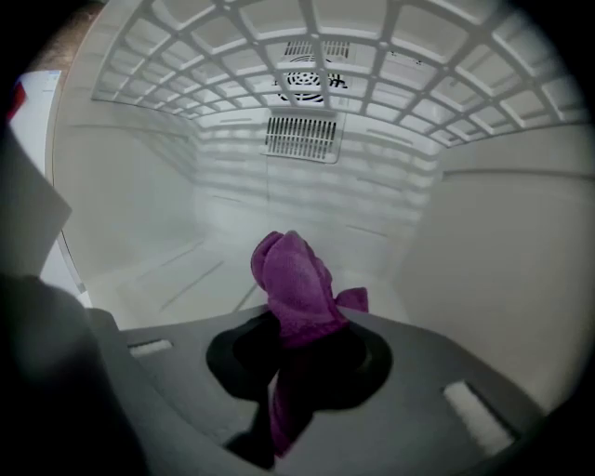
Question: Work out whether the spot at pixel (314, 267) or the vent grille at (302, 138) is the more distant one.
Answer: the vent grille at (302, 138)

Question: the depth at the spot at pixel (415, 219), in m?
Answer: 0.14 m

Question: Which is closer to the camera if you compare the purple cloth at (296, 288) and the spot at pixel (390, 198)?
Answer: the purple cloth at (296, 288)

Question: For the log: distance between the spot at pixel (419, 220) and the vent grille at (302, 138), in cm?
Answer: 17 cm

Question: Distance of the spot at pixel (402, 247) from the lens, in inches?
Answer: 6 in

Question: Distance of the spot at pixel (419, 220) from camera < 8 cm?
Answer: no

